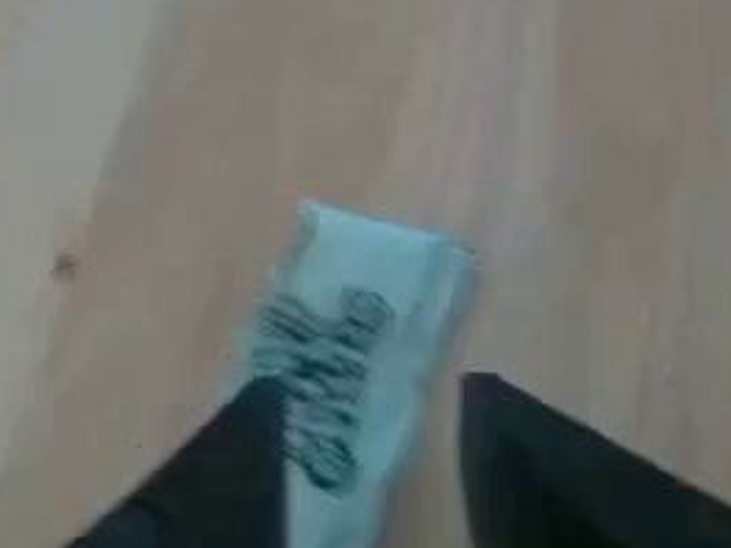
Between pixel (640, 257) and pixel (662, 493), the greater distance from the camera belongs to pixel (640, 257).
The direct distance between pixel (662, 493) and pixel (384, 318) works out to 7.0 centimeters.
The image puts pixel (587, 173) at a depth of 15.0 centimeters.
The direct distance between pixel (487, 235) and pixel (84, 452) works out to 7.4 centimeters.
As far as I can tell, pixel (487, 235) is 14.8 centimeters from the camera.
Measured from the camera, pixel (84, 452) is 14.3 centimeters away.
